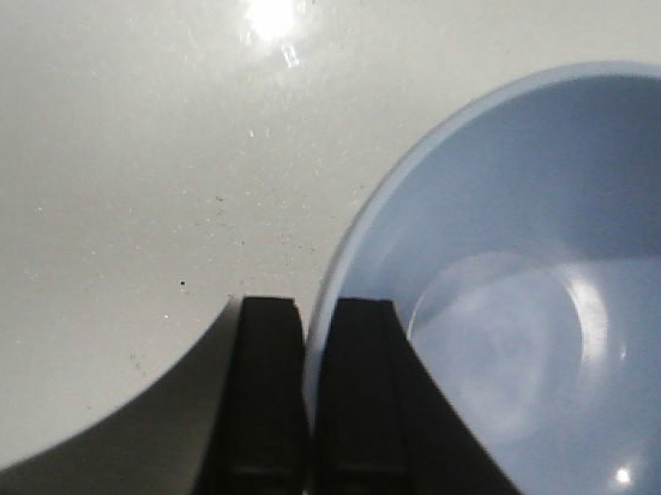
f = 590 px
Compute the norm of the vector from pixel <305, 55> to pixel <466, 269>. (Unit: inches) 5.0 in
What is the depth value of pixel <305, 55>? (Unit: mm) 244 mm
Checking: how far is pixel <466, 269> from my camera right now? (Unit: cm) 16.5 cm
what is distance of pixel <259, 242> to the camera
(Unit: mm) 239 mm
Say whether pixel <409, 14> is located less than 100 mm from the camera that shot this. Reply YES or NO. NO
